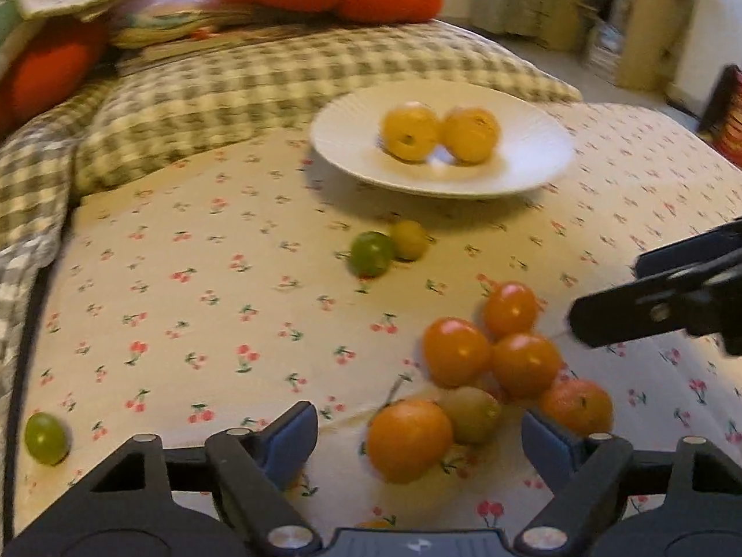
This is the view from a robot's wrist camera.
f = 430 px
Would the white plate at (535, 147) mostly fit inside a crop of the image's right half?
yes
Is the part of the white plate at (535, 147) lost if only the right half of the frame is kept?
no
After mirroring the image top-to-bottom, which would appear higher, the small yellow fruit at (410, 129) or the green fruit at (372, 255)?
the green fruit
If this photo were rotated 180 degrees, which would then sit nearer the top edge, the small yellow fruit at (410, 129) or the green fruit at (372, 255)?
the green fruit
